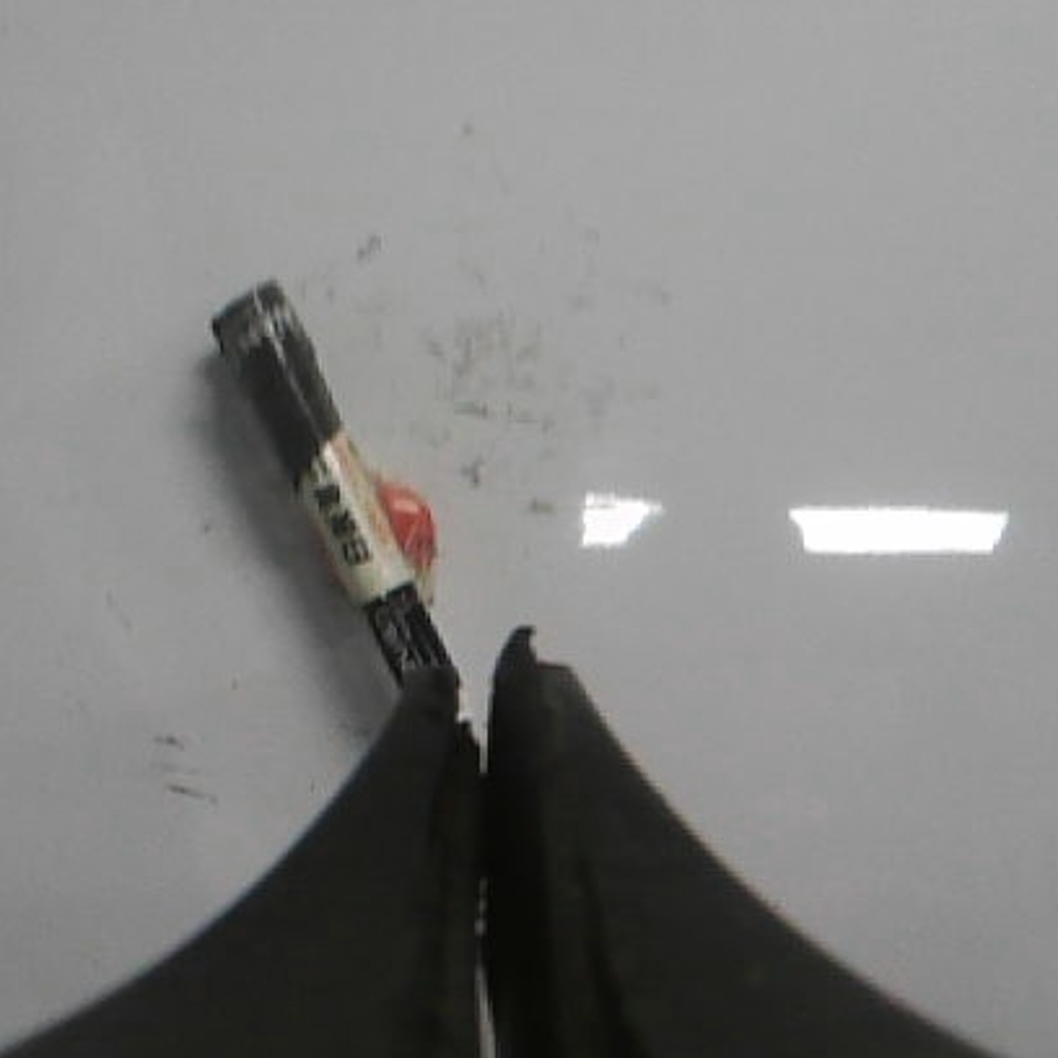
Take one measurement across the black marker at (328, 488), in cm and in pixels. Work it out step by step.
Real span ≈ 1.7 cm
Opposite edges: (302, 502), (364, 470)
Apparent span = √((364 − 302)² + (502 − 470)²) = 70 px
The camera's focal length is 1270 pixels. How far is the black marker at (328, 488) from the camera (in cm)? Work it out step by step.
Depth = focal length × real span / apparent span = 1270 × 1.7 / 70 = 30.8 cm
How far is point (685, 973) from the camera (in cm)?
6.6
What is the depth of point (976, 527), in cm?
33.8
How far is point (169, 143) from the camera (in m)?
0.341
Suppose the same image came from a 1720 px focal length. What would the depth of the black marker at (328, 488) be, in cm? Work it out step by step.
Depth = focal length × real span / apparent span = 1720 × 1.7 / 70 = 41.8 cm
